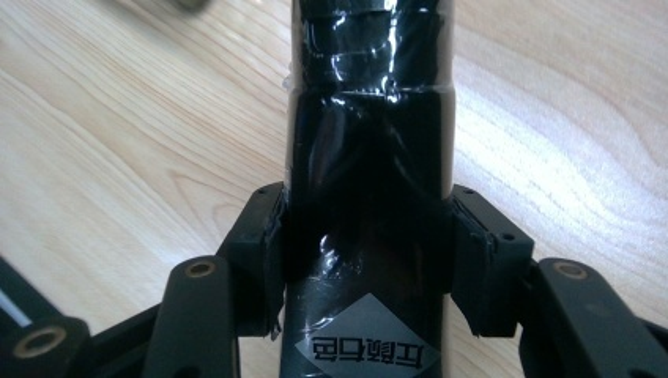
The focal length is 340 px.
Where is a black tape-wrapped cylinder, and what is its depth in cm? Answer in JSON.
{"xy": [369, 161], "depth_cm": 7.5}
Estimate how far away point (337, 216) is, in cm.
7.8
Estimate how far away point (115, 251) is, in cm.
18.0
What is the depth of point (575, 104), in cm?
14.0
